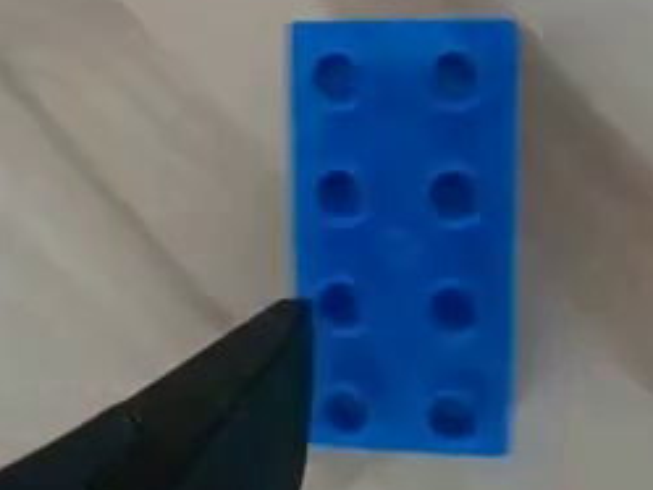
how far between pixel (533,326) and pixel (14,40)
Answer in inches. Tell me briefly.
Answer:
roughly 4.0 inches
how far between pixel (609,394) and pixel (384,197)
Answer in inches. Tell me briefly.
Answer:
roughly 2.1 inches
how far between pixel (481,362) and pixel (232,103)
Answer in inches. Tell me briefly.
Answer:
roughly 2.4 inches
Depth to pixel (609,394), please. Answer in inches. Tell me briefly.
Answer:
About 5.4 inches.
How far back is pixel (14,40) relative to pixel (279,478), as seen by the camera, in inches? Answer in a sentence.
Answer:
Pixel (14,40) is farther by 2.4 inches.
